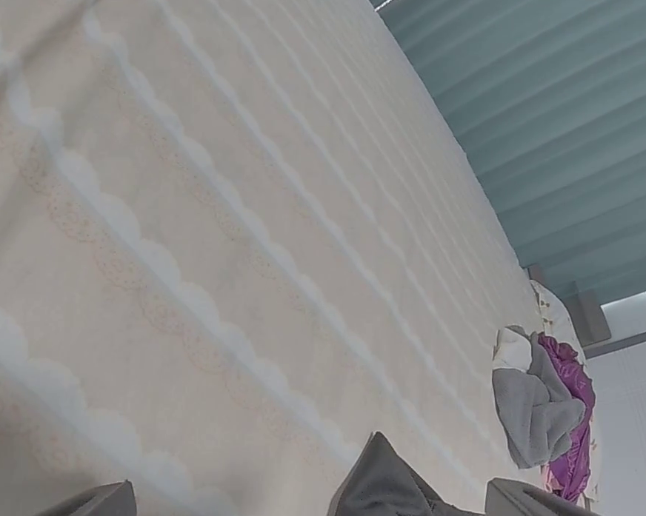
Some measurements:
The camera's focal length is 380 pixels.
What's the distance to the spot at column 32, row 508 from the camera position, in centimetres?
The picture puts the spot at column 32, row 508 at a depth of 9.0 cm.
Which of the two, the spot at column 226, row 2 or the spot at column 156, row 191, is further from the camera?
Comparing the spot at column 226, row 2 with the spot at column 156, row 191, the object at greater depth is the spot at column 226, row 2.
How far would I have to move to get from the spot at column 32, row 508 to the spot at column 561, row 437 in a straight line, in centimetres?
A string stretched from the spot at column 32, row 508 to the spot at column 561, row 437 would measure 67.0 cm.
How far is the spot at column 376, row 451 located from the spot at column 226, row 2, in centimetres?
distance from the spot at column 376, row 451 to the spot at column 226, row 2 is roughly 41.1 cm
How long would a straight line from the spot at column 558, row 107 to the spot at column 156, row 191 be, in centimetres?
The vector from the spot at column 558, row 107 to the spot at column 156, row 191 has a length of 161.5 cm.
I want to know how far the spot at column 558, row 107 is from the camera. I need it in centimetres.
Along the camera's viewing axis, the spot at column 558, row 107 is 132.8 cm out.
